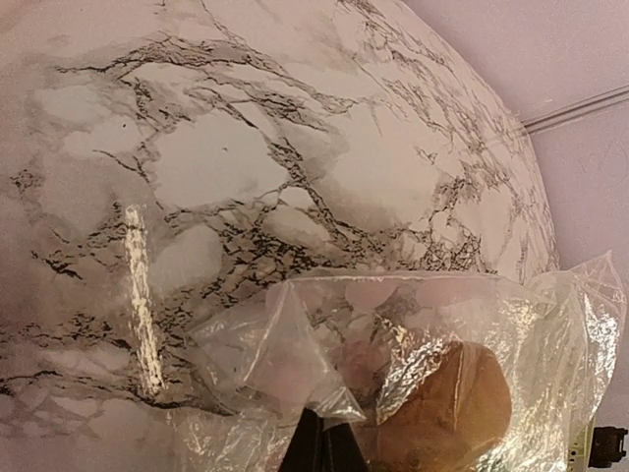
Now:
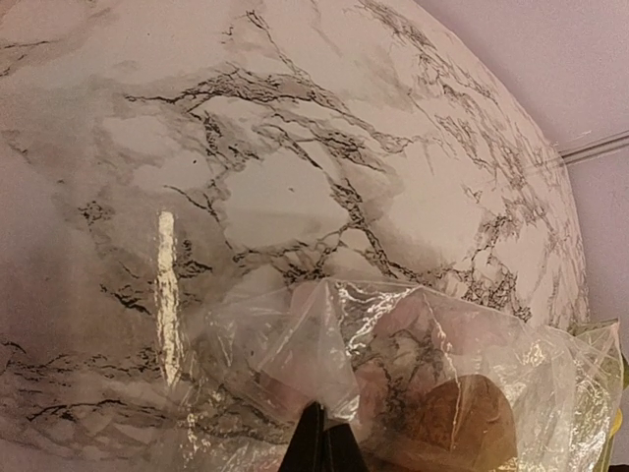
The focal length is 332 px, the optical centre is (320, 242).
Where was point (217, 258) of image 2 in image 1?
[148, 219]
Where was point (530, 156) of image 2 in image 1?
[489, 123]
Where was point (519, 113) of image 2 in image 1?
[476, 82]
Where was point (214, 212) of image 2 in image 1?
[144, 174]
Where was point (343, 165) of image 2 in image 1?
[281, 125]
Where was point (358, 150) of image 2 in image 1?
[297, 111]
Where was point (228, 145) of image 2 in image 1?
[158, 108]
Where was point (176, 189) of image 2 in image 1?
[105, 153]
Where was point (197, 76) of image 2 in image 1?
[128, 45]
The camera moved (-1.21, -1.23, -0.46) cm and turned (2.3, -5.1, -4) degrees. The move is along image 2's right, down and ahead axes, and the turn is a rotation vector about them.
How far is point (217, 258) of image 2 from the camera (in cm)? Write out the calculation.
In image 1: (148, 219)
Lens distortion: too large to triangulate
Depth by eye: about 10.7 cm
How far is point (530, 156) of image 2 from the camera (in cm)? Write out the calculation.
In image 1: (489, 123)
Lens distortion: too large to triangulate
Depth by eye: about 40.3 cm
